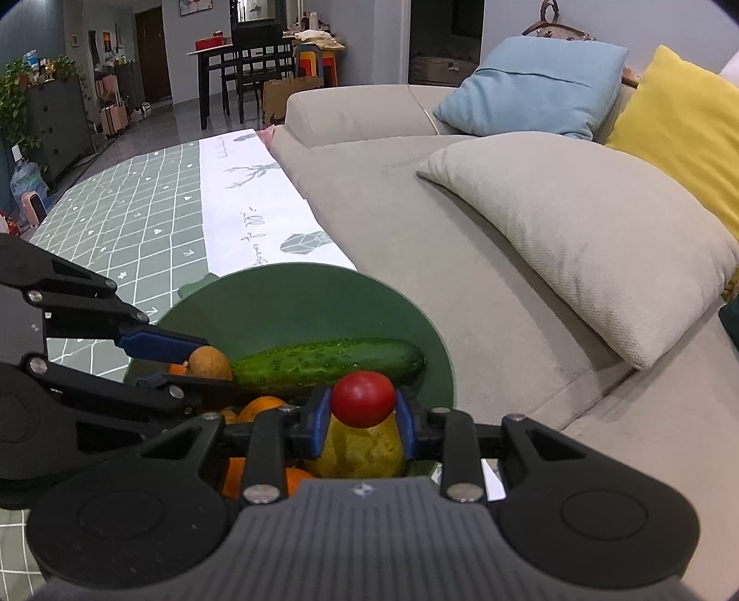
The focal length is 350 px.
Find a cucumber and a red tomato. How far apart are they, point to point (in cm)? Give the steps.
Cucumber: pixel (288, 372), depth ≈ 22.0 cm
Red tomato: pixel (363, 399), depth ≈ 13.1 cm
Offset in the image plane ≈ 4.9 cm
Depth offset = 22.0 − 13.1 = 8.9 cm
Distance = √(offset in the image plane² + depth offset²) = √(4.9² + 8.9²) = 10.2 cm
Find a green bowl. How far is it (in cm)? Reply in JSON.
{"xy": [250, 311], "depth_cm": 25.5}
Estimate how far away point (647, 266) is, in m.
0.252
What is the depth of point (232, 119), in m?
2.691
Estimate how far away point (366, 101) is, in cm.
79.6
